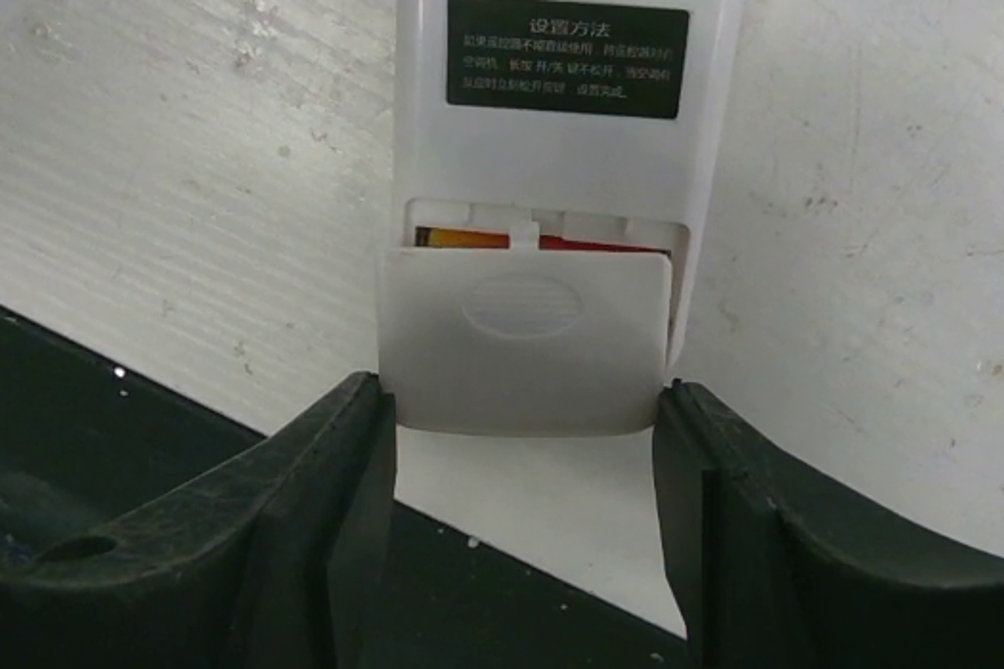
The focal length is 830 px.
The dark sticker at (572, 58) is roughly 1.7 cm across.
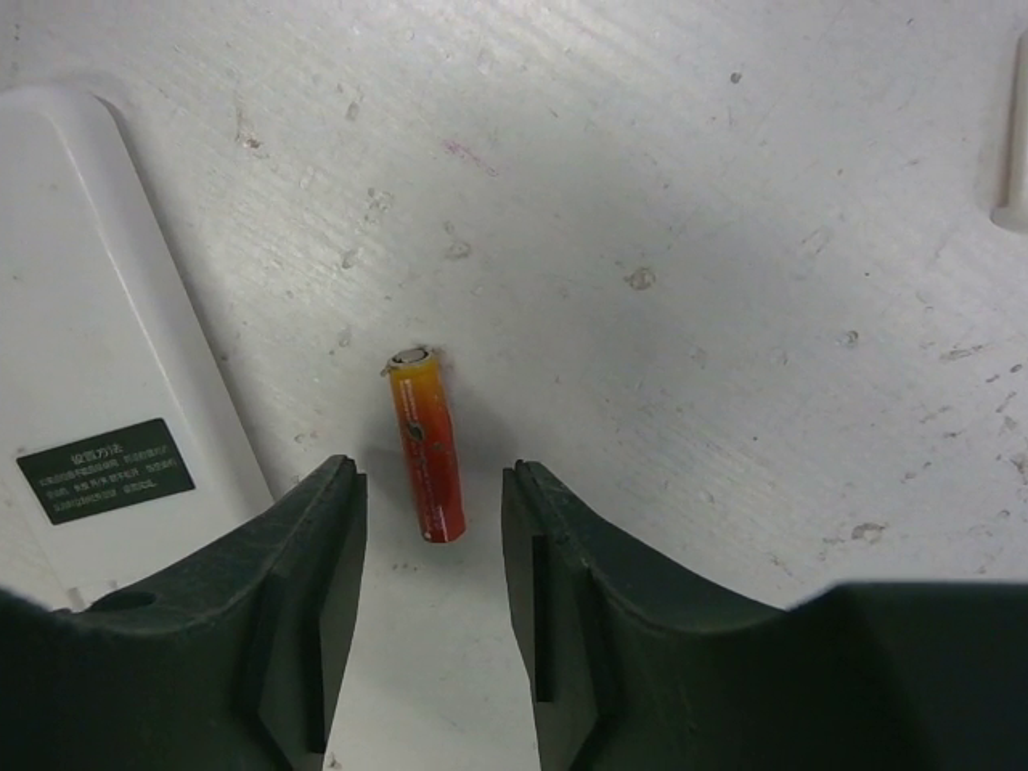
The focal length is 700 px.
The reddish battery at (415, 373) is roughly 1.1 cm across.
